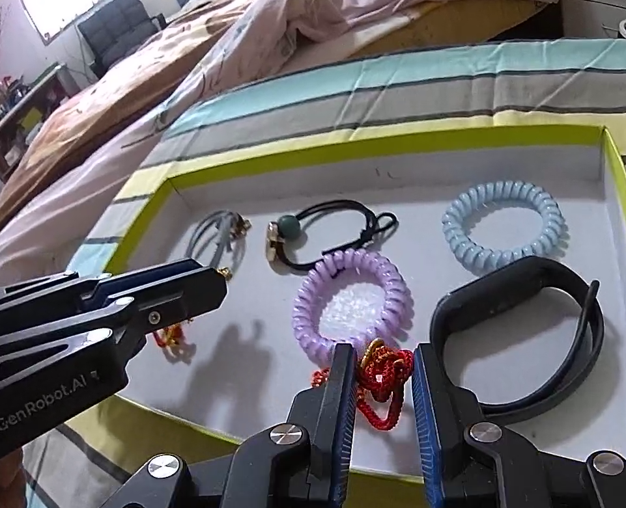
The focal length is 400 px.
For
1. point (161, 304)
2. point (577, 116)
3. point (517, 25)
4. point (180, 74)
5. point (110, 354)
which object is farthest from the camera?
point (517, 25)

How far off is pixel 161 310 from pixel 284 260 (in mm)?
76

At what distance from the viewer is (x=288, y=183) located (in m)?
0.24

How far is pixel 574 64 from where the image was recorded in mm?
224

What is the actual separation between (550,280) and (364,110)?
20.2 cm

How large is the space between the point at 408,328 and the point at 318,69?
28.9 cm

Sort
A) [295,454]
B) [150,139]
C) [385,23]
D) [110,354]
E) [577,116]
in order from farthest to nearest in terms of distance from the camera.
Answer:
1. [385,23]
2. [150,139]
3. [577,116]
4. [110,354]
5. [295,454]

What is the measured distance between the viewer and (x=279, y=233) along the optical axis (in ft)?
0.70

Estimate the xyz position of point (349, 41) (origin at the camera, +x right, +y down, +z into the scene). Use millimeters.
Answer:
(62, -446, 758)

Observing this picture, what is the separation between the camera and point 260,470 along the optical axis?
0.07 meters

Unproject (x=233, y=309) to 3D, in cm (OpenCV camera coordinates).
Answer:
(-4.2, 2.9, 20.7)

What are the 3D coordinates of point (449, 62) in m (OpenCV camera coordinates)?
(0.106, -0.157, 0.285)

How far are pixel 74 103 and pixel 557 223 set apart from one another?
1933 millimetres

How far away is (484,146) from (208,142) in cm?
27.2

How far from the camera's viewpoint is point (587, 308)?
0.11 meters

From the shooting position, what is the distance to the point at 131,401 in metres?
0.15

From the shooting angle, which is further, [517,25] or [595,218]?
[517,25]

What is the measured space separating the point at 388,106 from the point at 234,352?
0.20m

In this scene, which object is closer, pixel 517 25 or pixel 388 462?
pixel 388 462

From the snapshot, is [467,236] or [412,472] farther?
[467,236]

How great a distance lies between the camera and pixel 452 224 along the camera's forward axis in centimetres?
17.1

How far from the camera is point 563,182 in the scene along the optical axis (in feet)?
0.54

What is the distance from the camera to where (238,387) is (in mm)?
175
